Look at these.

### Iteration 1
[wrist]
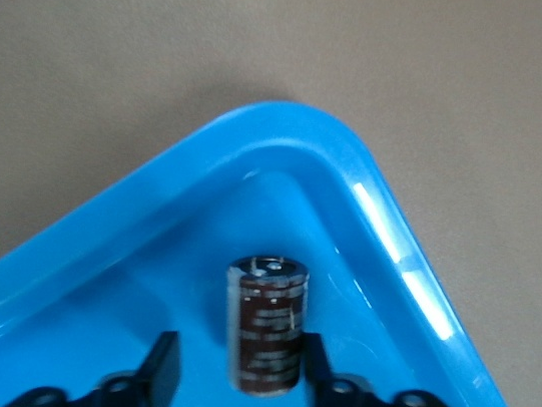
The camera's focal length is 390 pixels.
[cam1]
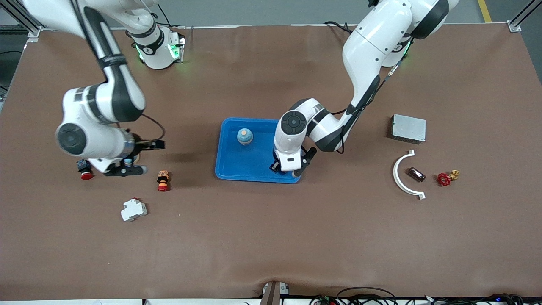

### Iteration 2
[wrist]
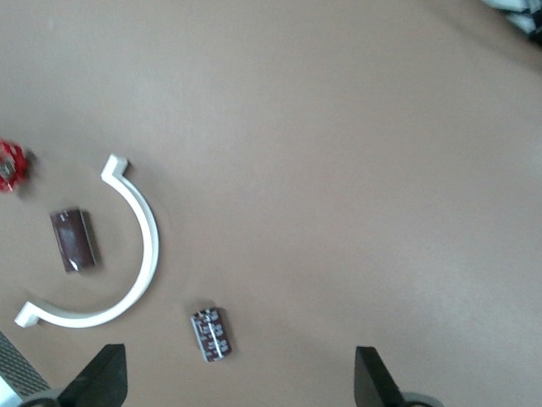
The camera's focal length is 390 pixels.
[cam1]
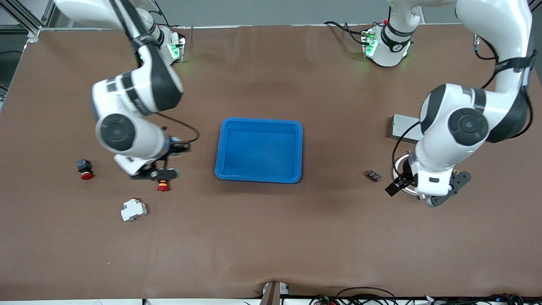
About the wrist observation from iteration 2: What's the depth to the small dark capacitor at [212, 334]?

about 37.2 centimeters

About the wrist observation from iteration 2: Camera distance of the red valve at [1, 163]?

about 36.5 centimeters

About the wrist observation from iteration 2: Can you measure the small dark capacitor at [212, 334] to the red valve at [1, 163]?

about 25.9 centimeters

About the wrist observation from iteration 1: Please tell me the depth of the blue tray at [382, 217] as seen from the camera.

about 12.6 centimeters

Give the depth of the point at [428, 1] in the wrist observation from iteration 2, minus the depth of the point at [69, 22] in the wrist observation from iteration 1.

25.2 centimeters

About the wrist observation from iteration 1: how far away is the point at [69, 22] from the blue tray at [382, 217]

about 12.9 centimeters

